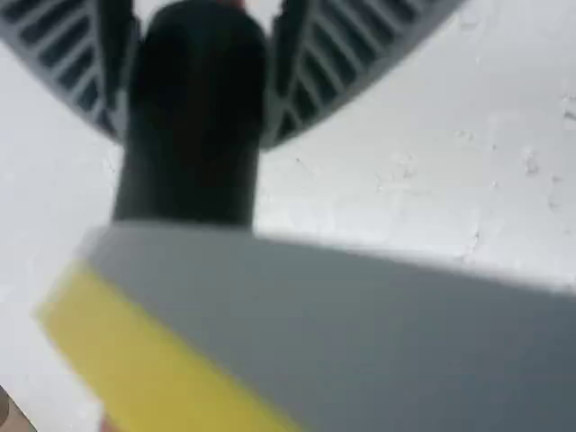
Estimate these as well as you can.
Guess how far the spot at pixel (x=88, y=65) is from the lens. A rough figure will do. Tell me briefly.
The estimated depth of the spot at pixel (x=88, y=65) from the camera is 10 centimeters.
